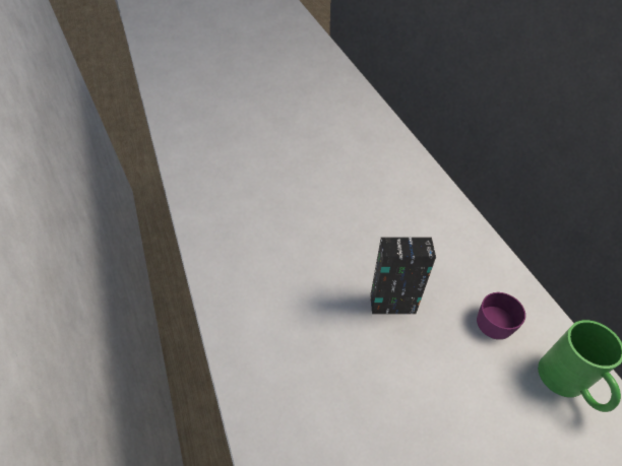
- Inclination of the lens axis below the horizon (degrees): 50
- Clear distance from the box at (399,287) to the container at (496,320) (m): 0.089
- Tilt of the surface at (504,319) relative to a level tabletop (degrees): 1
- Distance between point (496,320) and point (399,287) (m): 0.172
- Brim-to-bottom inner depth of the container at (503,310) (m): 0.034
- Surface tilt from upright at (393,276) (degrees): 0
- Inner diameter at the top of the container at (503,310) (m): 0.059
